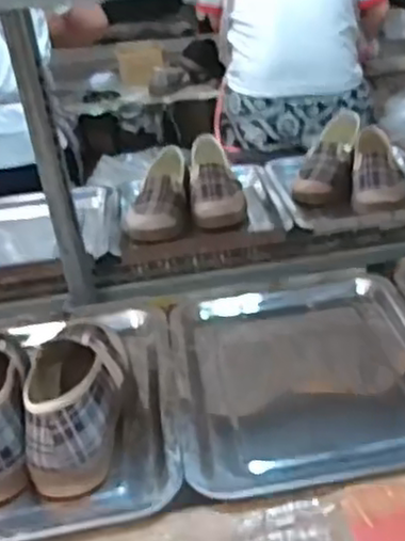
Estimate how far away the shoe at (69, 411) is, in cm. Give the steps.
Edge pixels: (90, 322), (51, 500)
Physical span parallel to the image plane ≈ 16.8 cm
Apparent span = √((90 − 51)² + (500 − 322)²) = 182 px
Focal length ≈ 740 px
Depth = focal length × physical span ÷ apparent span = 740 × 16.8 ÷ 182 = 68.3 cm
